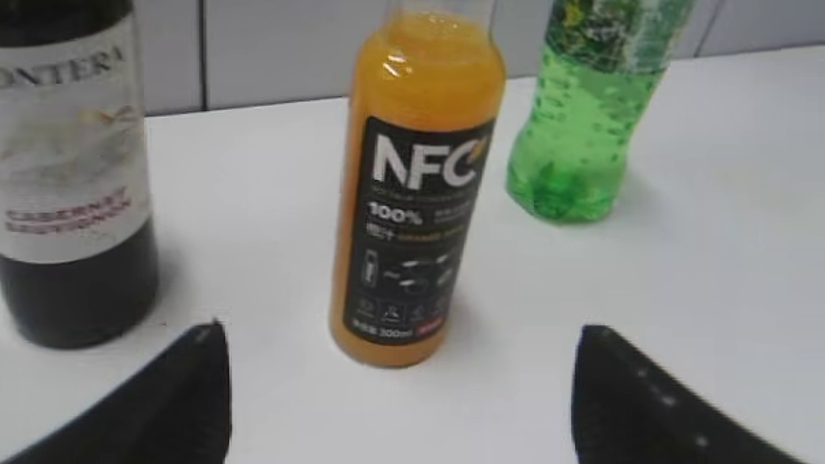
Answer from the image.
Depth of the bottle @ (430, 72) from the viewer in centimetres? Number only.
21.1
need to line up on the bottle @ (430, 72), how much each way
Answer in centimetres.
right by 1.0, up by 3.5
